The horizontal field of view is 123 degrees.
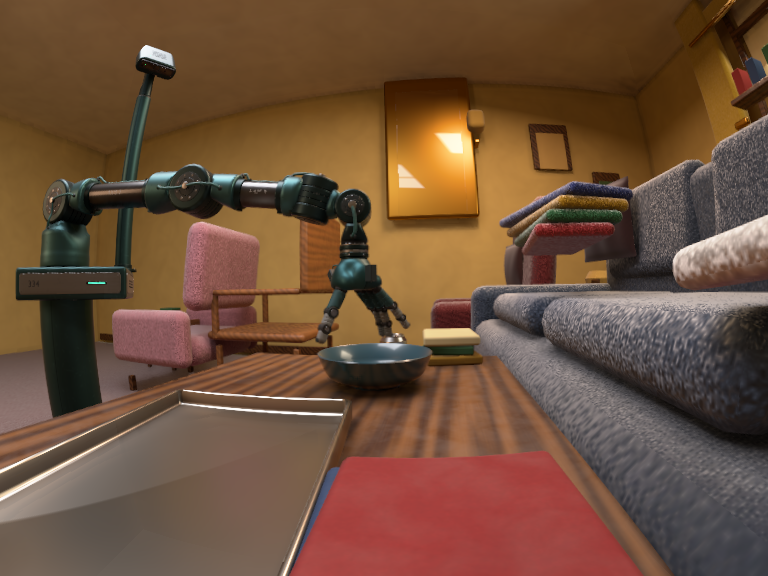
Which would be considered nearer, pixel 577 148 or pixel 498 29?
pixel 498 29

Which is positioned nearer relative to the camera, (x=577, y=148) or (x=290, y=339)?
(x=290, y=339)

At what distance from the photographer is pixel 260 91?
11.767 ft

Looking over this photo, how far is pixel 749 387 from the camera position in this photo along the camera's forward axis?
18.0 cm

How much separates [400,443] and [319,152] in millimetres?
3878

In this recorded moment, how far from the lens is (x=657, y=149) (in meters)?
3.032

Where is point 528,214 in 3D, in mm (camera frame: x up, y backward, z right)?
(234, -1058, 460)

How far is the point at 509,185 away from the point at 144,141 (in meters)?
5.185

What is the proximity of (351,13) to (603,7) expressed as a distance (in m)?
2.194

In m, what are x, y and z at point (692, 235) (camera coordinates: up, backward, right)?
(0.183, -0.910, 1.078)

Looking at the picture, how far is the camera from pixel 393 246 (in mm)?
3700

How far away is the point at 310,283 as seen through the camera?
85.65 inches

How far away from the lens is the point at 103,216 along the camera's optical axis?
14.464ft

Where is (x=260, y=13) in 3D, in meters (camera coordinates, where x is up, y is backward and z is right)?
(2.328, -2.273, -1.048)

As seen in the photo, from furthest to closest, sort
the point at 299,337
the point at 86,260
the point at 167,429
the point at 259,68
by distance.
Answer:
the point at 259,68 > the point at 299,337 > the point at 86,260 > the point at 167,429

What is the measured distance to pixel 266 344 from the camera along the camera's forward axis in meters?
2.944

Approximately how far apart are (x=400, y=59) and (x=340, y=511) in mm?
3858

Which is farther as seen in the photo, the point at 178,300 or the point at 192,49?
the point at 178,300

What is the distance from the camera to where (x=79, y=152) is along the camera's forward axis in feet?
12.605

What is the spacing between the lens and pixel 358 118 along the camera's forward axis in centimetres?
376.8

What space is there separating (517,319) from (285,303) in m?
3.158

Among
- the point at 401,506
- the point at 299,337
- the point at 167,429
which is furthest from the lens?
the point at 299,337

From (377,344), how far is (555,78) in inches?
155.53
